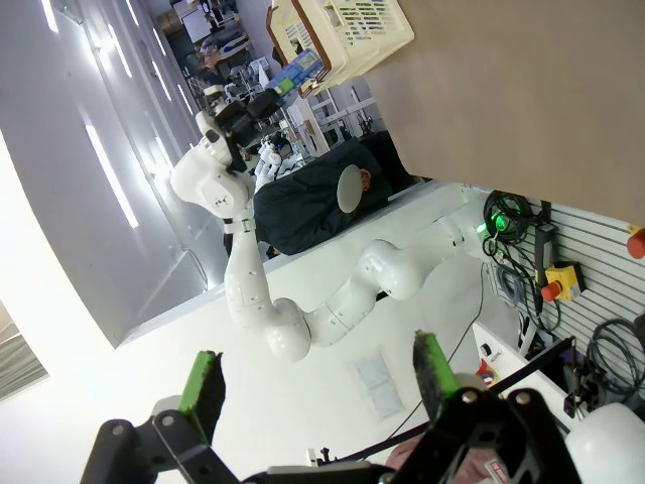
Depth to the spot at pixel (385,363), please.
approx. 68.1 in

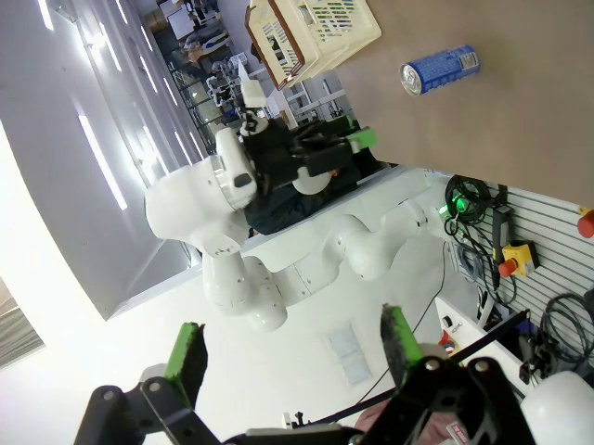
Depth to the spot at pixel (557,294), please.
approx. 25.1 in

